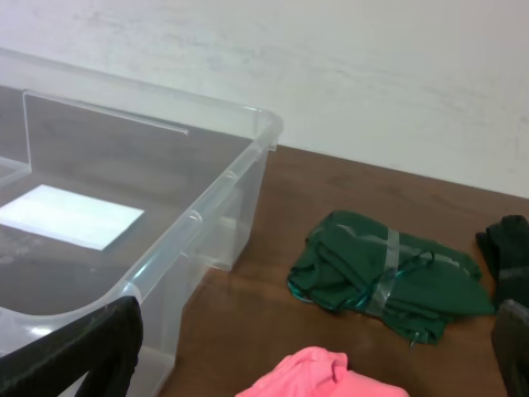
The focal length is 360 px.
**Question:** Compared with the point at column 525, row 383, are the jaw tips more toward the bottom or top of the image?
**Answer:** top

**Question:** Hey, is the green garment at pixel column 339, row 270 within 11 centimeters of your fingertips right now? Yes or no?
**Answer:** no

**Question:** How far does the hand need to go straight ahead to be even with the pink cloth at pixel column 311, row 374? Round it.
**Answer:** approx. 9 centimeters

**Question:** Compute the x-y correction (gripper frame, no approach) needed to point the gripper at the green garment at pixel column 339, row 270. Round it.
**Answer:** 2 centimeters right; 12 centimeters down

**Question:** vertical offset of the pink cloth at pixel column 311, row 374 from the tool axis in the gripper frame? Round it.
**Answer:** 13 centimeters down

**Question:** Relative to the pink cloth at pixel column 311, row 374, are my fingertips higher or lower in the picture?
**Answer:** higher

